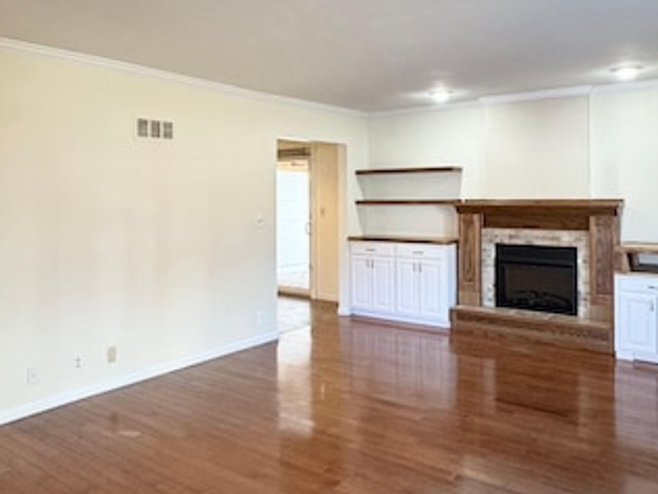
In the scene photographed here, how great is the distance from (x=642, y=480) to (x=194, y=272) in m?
3.69

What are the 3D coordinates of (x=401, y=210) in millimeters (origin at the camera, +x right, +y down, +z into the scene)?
(940, -502, 7544)

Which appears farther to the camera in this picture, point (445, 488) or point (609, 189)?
point (609, 189)

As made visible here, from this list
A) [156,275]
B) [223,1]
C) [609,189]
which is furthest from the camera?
[609,189]

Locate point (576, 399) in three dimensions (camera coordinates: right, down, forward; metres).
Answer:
(1.84, 1.13, 4.41)

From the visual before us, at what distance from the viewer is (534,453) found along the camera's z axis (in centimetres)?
348

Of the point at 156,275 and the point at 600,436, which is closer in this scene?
the point at 600,436

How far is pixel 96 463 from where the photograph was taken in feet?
10.9

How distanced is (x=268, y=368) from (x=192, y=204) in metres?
1.63

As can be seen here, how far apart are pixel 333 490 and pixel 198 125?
3.39 meters

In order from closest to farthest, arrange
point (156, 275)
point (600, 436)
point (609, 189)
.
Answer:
point (600, 436), point (156, 275), point (609, 189)

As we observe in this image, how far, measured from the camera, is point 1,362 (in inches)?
152

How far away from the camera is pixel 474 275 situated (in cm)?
671

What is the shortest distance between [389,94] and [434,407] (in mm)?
3409

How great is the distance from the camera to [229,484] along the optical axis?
3.10m

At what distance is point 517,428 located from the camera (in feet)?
12.6

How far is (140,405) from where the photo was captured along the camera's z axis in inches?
166

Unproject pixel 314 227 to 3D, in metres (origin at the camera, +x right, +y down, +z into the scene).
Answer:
(-0.24, -0.31, 8.37)

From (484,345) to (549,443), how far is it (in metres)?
2.34

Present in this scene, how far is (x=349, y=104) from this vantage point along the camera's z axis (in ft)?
22.3

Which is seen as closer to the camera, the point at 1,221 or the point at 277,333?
the point at 1,221

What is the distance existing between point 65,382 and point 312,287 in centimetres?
462

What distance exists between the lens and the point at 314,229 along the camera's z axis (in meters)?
8.37
